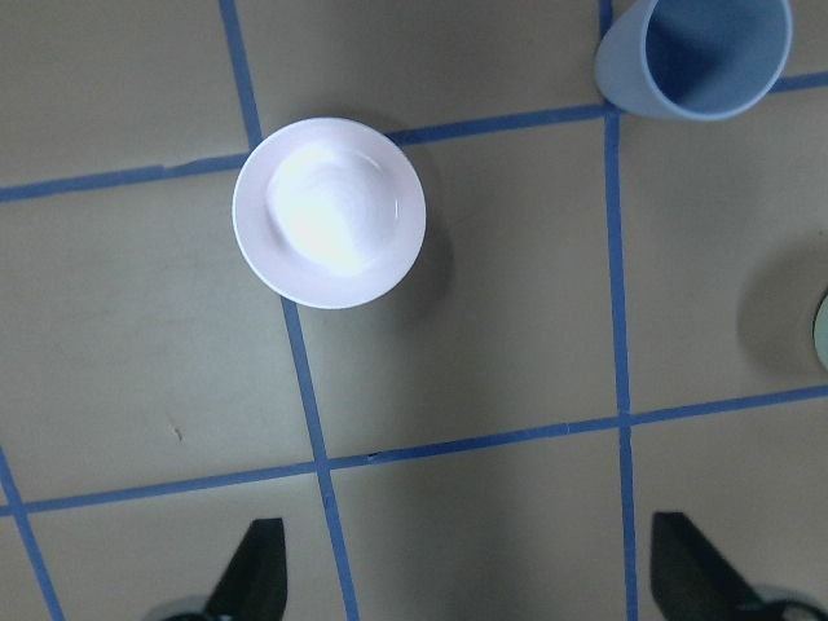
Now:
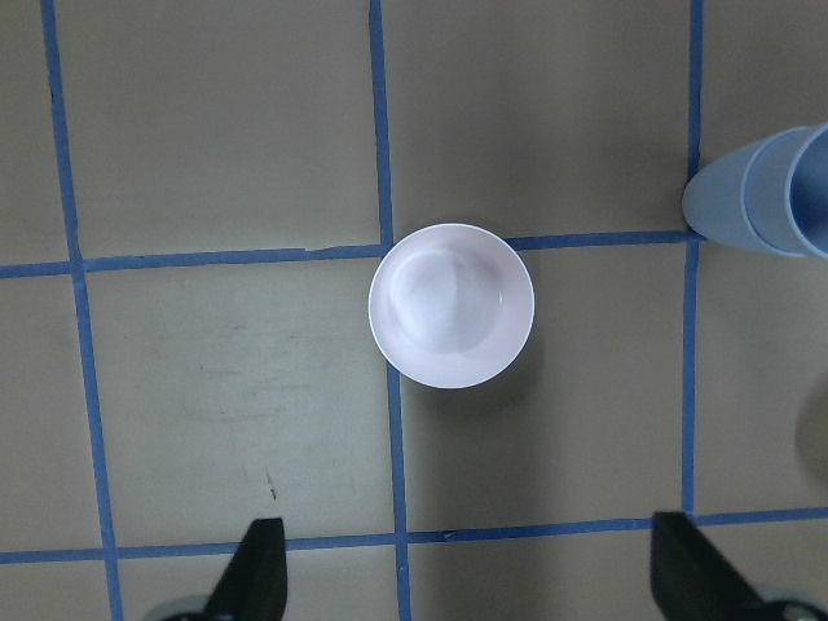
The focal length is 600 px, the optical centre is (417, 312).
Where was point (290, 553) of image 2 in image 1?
[204, 492]
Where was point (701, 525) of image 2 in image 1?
[637, 425]
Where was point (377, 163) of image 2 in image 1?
[231, 52]
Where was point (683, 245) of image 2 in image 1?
[600, 121]
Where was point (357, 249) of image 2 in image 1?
[224, 160]
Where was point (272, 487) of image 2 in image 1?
[175, 427]
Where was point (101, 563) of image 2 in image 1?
[11, 519]
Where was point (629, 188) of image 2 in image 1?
[533, 56]
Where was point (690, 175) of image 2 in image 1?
[601, 37]
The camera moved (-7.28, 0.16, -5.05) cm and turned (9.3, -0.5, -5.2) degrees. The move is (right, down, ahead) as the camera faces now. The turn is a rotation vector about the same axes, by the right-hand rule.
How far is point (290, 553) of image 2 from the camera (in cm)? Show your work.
Same point in image 1: (204, 492)
Lens distortion: small
Without the rotation = (204, 492) rotated by (-9.3, 0.5, 5.2) degrees = (176, 582)
Shift in x = 176 - 290 = -114 px
Pixels from centre = 176 - 417 = -241 px
Depth = (focal length · move right - pixels from centre · move ahead) / shift = (600 · (-7.28) - (-241) · (-5.05)) / (-114) = (-4368 - 1217.05) / (-114) = -5585.05 / (-114) = 49.0 cm
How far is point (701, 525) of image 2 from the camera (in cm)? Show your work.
Same point in image 1: (637, 425)
Lens distortion: small
Without the rotation = (637, 425) rotated by (-9.3, 0.5, 5.2) degrees = (637, 552)
Shift in x = 637 - 701 = -64 px
Pixels from centre = 637 - 417 = 220 px
Depth = (focal length · move right - pixels from centre · move ahead) / shift = (600 · (-7.28) - 220 · (-5.05)) / (-64) = (-4368 - (-1111)) / (-64) = -3257 / (-64) = 50.9 cm
